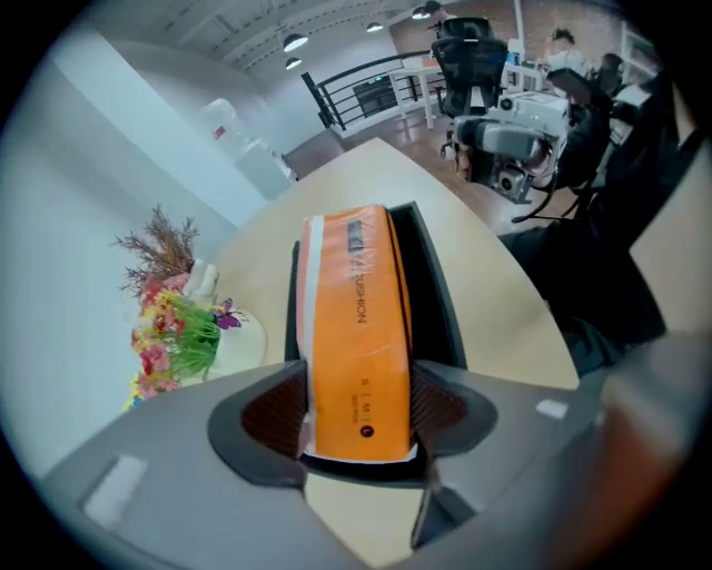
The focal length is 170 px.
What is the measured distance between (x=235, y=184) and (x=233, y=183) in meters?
0.018

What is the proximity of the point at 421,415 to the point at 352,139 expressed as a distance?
285.4cm

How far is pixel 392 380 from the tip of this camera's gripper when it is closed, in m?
0.022

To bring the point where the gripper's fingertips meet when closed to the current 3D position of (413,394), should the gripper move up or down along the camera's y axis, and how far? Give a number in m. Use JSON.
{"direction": "down", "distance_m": 0.022}

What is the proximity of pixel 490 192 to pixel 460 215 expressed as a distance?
1192 millimetres

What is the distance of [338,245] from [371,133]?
108.23 inches

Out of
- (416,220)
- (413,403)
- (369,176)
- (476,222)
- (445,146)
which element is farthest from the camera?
(445,146)

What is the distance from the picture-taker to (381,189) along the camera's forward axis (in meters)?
0.324

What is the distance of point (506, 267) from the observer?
0.184m

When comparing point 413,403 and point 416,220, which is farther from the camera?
point 416,220

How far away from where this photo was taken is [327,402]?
95 millimetres

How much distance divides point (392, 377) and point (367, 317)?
0.041m

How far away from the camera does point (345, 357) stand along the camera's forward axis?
10.0 cm

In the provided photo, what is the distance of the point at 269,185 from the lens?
3.641ft

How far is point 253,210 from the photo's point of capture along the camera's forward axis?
939mm

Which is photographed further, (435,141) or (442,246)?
(435,141)

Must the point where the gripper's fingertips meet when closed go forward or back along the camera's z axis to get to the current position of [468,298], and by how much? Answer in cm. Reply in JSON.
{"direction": "forward", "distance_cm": 8.1}

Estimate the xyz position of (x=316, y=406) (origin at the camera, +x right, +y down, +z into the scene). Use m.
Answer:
(-0.027, 0.084, 0.096)

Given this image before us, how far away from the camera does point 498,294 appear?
17.8cm

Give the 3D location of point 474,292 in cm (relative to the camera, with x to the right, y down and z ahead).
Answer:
(15.3, 1.3, 19.1)

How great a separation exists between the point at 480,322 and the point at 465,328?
2.0 cm

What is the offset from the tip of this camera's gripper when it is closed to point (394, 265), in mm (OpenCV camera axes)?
(17, -64, 0)

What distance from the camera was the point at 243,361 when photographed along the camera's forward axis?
23.5 cm

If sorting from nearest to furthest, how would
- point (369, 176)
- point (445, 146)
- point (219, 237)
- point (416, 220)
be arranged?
point (416, 220) < point (369, 176) < point (219, 237) < point (445, 146)

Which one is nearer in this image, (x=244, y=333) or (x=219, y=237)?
(x=244, y=333)

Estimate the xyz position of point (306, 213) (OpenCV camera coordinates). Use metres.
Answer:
(-0.123, -0.168, 0.385)

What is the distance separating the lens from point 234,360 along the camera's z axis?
0.726ft
